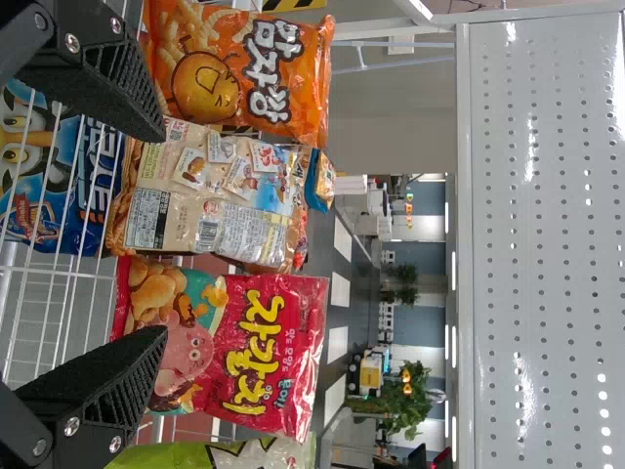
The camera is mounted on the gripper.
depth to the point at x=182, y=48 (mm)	416
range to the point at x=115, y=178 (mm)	439
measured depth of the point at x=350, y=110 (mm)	1791
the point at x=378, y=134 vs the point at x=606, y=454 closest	point at x=606, y=454
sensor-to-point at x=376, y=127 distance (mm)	1858
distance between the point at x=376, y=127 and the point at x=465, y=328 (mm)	1585
